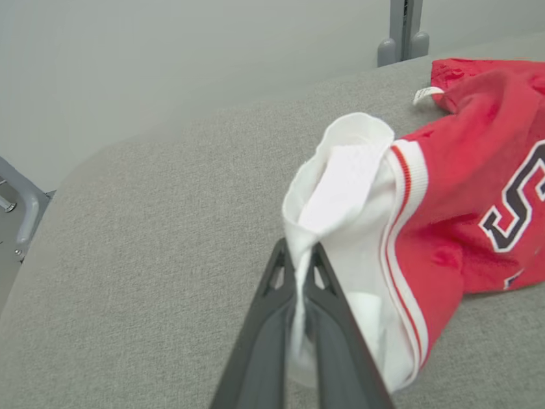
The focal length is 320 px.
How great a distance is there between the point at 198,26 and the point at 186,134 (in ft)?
1.008

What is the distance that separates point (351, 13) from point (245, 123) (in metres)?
0.389

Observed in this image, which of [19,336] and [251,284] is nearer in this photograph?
[251,284]

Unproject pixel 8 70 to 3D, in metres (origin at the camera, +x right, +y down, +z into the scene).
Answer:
(-0.483, -0.245, 0.611)

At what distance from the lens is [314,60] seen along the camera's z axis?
0.663 metres

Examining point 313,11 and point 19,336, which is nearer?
point 19,336

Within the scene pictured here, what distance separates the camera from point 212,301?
237 millimetres

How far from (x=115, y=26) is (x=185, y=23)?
11.9 cm

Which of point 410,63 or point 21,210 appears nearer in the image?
point 410,63

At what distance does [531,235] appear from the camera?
0.162 m

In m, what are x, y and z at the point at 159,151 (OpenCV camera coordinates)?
(-0.131, -0.061, 0.390)

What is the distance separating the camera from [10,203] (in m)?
1.020

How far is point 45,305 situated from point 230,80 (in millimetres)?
535

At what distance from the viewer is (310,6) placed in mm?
579

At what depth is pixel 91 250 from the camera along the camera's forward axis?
0.312m

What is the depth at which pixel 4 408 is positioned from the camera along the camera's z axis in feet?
0.790

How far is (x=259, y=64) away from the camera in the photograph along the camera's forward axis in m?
0.662

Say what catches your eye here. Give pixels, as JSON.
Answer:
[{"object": "white band", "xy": [338, 190]}]
